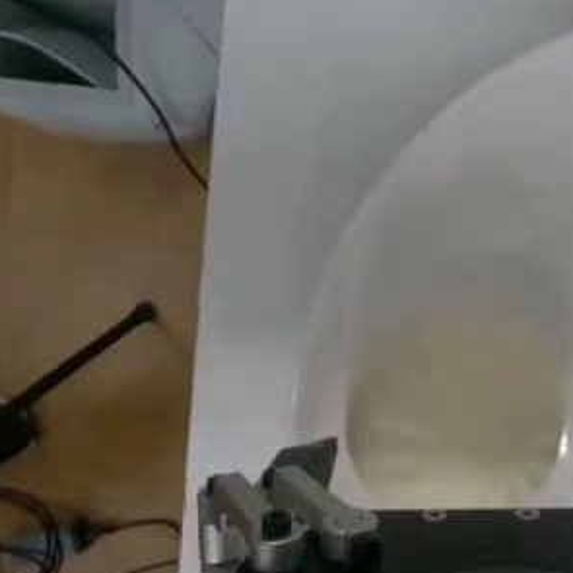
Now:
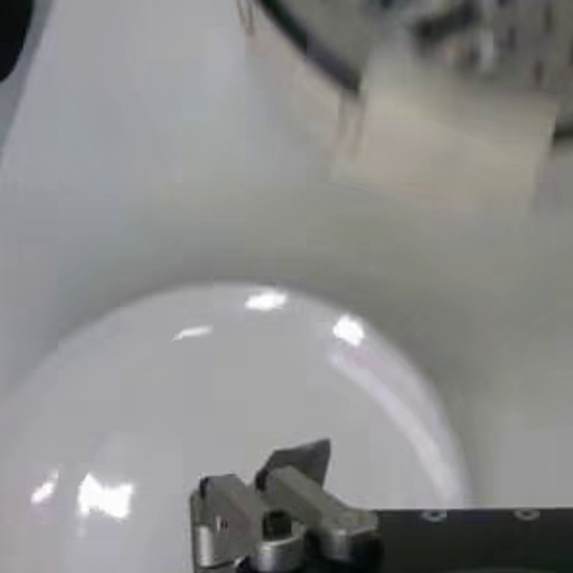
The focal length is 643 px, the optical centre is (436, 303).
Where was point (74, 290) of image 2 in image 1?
[389, 78]
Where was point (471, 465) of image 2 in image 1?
out of view
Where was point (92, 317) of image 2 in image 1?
[423, 121]
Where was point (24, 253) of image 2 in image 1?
[302, 28]
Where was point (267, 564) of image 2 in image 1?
on the gripper
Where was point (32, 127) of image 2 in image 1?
out of view
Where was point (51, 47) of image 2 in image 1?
out of view
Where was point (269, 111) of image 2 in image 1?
out of view
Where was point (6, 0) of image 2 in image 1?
out of view
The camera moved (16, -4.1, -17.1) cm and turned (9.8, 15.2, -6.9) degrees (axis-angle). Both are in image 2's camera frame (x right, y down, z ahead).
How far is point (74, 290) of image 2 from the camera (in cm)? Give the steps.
In image 1: (389, 78)
Lens distortion: small
Without the rotation = (389, 78) rotated by (-9.8, -15.2, 6.9) degrees = (238, 174)
Shift in x = 238 - 74 = 164 px
Pixels from centre = 238 - 436 = -198 px
Depth = (focal length · move right - pixels from centre · move ahead) / shift = (643 · 16 - (-198) · (-17.1)) / 164 = (10288 - 3385.8) / 164 = 6902.2 / 164 = 42.1 cm
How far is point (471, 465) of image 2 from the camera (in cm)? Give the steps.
In image 1: out of view, so can't triangulate
Depth by eye ≈ 46.4 cm
